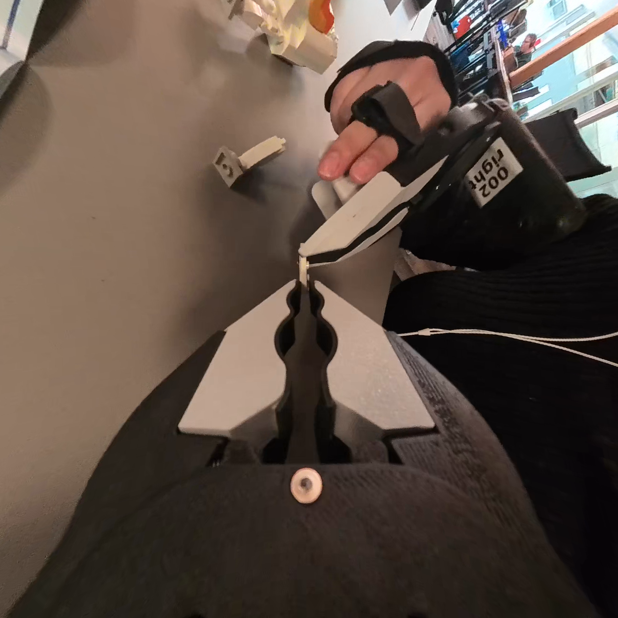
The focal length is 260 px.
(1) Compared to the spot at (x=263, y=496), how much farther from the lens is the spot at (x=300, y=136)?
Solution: 168 mm.
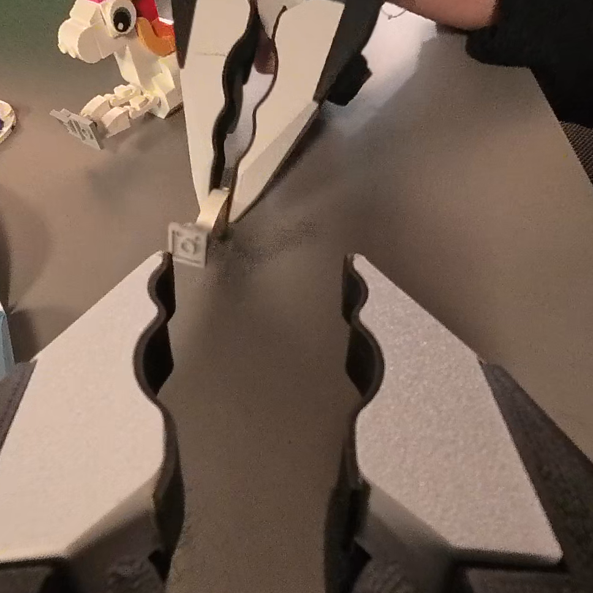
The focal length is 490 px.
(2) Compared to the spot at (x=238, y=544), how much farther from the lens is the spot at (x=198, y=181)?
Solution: 75 mm.
